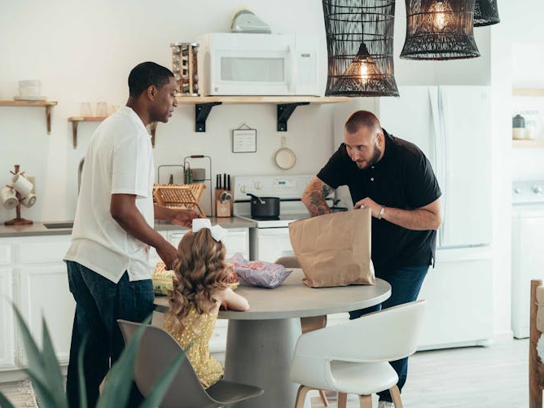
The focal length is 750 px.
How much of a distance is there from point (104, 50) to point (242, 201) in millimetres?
1340

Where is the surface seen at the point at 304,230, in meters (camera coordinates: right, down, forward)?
(0.12, 0.10, 2.87)

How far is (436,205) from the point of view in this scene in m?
3.19

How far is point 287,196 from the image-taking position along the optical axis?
17.2 feet

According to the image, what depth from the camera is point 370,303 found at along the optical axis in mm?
2568

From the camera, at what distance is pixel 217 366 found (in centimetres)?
255

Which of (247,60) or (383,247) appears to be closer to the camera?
(383,247)

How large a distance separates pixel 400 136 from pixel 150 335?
9.30ft

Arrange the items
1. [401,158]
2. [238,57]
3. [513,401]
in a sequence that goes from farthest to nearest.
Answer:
[238,57] > [513,401] > [401,158]

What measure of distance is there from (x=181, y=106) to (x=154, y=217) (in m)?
2.18

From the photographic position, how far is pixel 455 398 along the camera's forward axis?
3935 mm

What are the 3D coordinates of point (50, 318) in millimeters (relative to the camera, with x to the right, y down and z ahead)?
(-1273, 656, 4320)

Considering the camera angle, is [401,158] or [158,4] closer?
[401,158]

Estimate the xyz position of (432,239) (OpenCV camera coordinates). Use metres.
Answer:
(0.70, 0.15, 3.29)

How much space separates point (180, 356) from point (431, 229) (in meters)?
2.40

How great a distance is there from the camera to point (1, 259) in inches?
165

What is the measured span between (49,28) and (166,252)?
275 cm

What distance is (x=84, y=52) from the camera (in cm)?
482

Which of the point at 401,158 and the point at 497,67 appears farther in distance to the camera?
the point at 497,67

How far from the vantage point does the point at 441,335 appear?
4855 mm

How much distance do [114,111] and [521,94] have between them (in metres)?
3.02

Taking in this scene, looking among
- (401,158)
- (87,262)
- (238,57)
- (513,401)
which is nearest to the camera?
(87,262)

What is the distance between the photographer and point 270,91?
4.79 m
